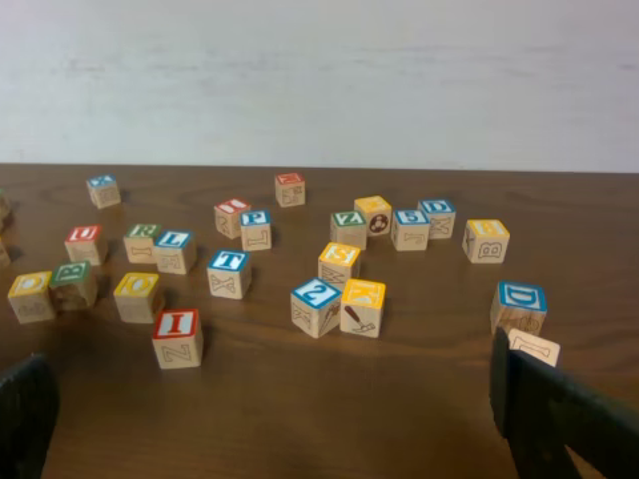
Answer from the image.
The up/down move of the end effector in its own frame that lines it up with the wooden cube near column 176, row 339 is 12 centimeters down.
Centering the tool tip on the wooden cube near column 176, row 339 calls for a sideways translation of 7 centimeters left.
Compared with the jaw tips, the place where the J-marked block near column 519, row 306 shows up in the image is higher.
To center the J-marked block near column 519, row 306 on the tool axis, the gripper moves 18 centimeters right and 11 centimeters down.
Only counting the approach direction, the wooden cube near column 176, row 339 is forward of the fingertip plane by 17 centimeters.
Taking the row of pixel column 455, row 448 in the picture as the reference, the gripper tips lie above it.
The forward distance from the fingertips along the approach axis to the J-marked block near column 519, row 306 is 20 centimeters.
